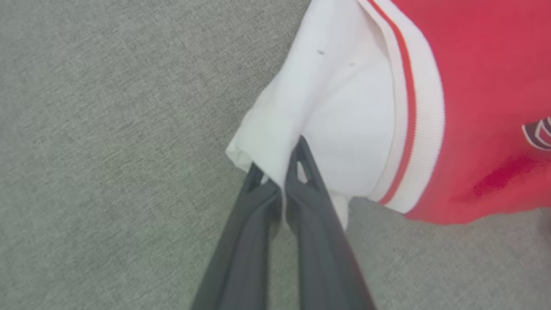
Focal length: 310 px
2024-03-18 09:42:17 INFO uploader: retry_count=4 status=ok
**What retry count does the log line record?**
The log line records a retry count of 4.

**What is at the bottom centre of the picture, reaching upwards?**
Dark gripper fingers

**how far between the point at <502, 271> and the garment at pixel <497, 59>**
Approximately 0.113 m.

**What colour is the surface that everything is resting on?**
Grey

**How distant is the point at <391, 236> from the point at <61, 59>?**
Approximately 0.212 m.

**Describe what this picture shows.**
A dark gripper pinches the white part of a red and white piece of fabric, which looks like clothing, lying on a grey textured surface.

